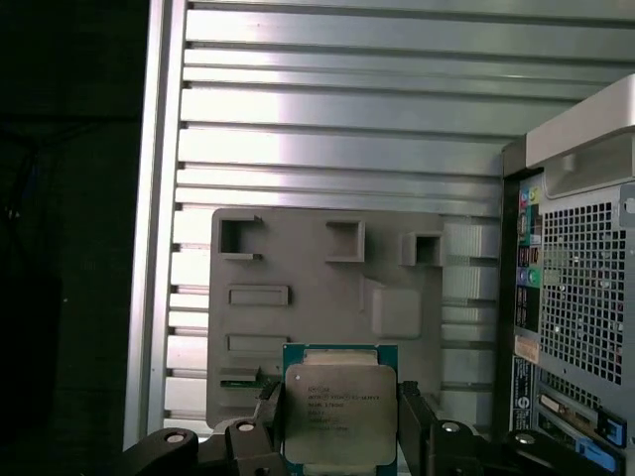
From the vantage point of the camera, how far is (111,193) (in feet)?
3.999

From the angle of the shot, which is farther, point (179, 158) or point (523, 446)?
point (179, 158)

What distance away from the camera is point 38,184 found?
1.225 metres

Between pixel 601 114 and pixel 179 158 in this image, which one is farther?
pixel 179 158

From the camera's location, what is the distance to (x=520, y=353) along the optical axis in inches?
13.42

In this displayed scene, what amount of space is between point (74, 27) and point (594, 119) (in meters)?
1.498

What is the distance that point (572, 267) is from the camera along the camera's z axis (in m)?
0.276

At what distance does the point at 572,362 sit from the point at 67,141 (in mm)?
1413

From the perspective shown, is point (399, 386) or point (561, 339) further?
point (561, 339)

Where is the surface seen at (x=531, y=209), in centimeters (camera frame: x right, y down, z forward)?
(18.4, -2.9, 33.4)

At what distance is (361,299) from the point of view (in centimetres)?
36.5

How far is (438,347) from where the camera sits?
14.44 inches

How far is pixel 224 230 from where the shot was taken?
0.341 metres

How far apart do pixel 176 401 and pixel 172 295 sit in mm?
101

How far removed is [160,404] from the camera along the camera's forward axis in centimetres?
37.3

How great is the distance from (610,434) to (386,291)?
0.160m

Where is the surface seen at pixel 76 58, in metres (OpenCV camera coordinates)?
(-0.758, -0.588, 1.231)

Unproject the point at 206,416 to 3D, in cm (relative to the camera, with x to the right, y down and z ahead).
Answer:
(-10.2, 16.2, 36.5)

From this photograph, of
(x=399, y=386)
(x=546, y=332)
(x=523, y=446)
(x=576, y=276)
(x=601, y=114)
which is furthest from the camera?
(x=546, y=332)

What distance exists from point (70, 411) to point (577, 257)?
55.92 inches

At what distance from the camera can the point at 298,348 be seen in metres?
0.158

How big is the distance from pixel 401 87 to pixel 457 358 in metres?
0.265

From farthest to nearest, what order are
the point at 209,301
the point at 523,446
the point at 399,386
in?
1. the point at 209,301
2. the point at 399,386
3. the point at 523,446
